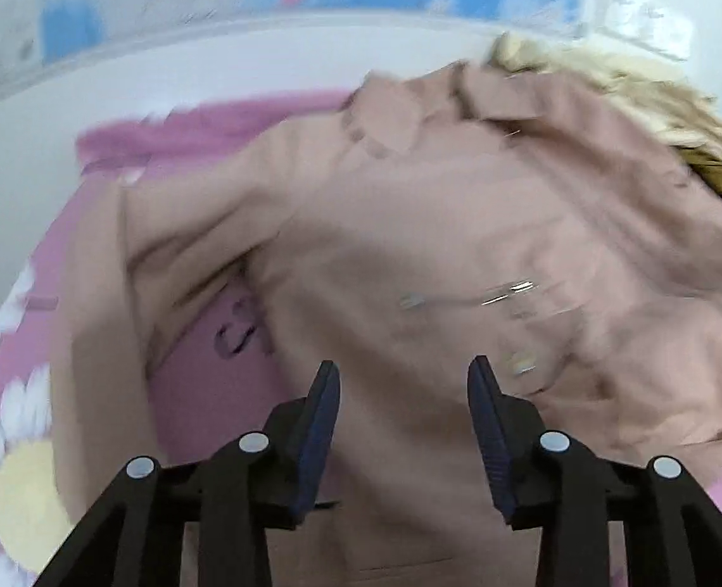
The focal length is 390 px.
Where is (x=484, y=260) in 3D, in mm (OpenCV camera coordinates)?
(80, -21, 243)

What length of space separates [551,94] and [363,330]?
0.385 meters

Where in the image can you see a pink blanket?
[160, 134]

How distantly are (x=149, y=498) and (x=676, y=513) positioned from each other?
9.8 centimetres

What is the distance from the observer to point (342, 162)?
331 mm

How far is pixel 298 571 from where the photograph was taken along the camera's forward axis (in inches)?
4.91

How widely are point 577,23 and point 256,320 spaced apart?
58.3 centimetres

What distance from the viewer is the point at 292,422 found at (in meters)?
0.088

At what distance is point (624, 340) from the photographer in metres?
0.187

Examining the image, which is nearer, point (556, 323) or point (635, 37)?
point (556, 323)

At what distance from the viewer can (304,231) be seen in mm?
242

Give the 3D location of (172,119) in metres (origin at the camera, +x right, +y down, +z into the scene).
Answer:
(-0.240, -0.210, 0.410)

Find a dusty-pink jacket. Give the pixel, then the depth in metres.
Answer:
(464, 242), 0.252 metres

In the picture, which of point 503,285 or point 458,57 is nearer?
point 503,285

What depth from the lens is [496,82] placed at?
0.408 m

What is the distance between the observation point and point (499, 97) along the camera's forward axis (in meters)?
0.400

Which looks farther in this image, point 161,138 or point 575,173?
point 161,138

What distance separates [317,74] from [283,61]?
0.153 feet

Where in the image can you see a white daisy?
(14, 476)

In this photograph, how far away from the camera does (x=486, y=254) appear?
248 millimetres
